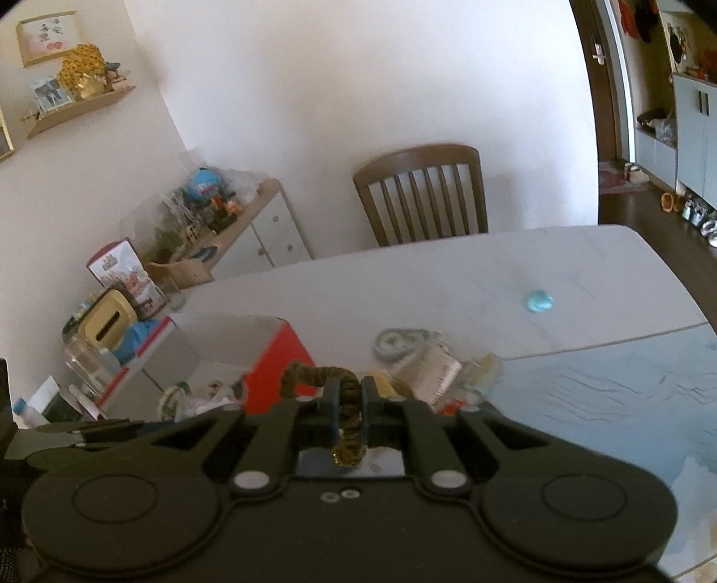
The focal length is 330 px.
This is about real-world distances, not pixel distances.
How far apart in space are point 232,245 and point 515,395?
784 millimetres

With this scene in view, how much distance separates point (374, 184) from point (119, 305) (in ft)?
2.704

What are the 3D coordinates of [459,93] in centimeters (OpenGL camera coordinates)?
(33.9, 65.2, -83.8)

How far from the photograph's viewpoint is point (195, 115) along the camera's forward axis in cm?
98.8

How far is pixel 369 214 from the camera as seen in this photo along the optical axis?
1.066 meters

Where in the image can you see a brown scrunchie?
(347, 419)

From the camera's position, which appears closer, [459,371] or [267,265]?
[459,371]

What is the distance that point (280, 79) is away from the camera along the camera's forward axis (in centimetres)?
88.9

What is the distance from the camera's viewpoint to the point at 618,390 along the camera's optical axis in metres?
0.238

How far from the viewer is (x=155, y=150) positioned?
36.83 inches

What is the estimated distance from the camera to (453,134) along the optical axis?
3.055 ft

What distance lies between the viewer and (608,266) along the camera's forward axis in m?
0.354

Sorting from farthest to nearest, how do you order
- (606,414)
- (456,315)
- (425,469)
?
(456,315), (606,414), (425,469)

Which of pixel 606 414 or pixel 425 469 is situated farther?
pixel 606 414

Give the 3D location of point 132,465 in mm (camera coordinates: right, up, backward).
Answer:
(-45, -33, -52)

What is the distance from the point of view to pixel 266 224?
40.84 inches

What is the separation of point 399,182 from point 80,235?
0.982m

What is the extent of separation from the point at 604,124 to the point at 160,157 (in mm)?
2770
